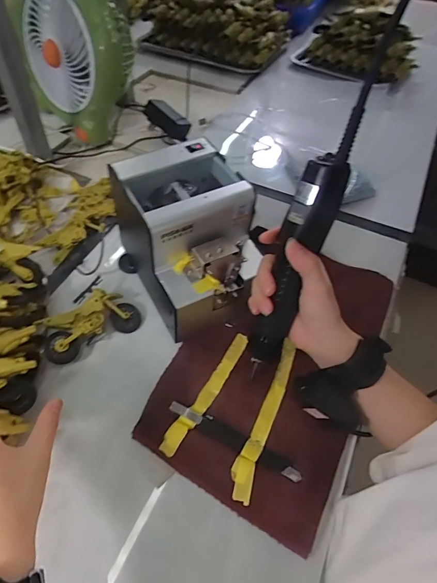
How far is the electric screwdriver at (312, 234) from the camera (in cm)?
34.5
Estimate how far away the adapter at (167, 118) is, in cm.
69.4
